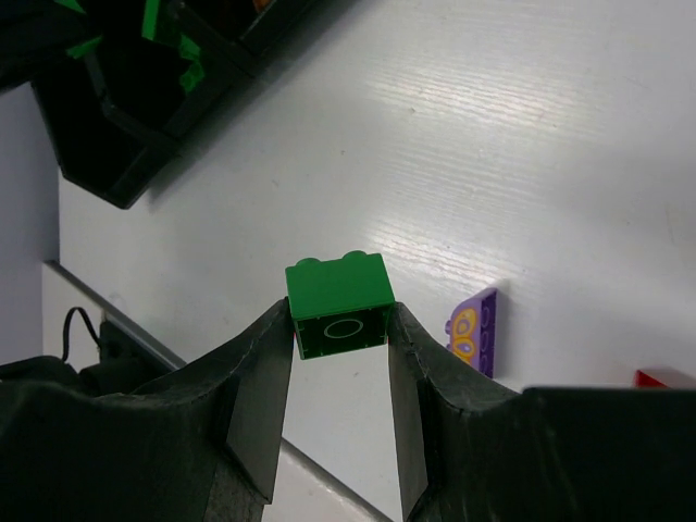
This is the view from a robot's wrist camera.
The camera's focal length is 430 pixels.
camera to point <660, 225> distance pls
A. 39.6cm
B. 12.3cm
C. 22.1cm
C.
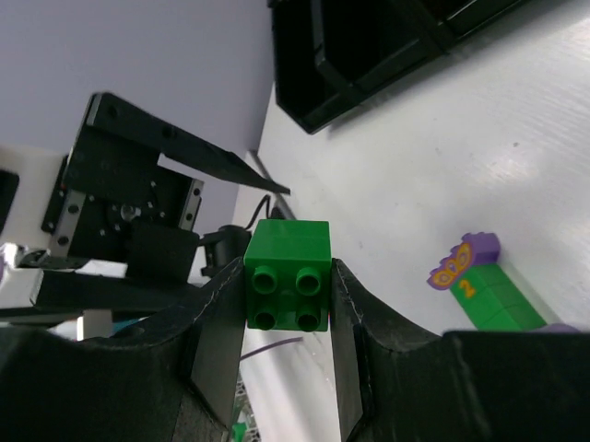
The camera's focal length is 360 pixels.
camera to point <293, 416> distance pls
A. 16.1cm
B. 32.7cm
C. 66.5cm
C.
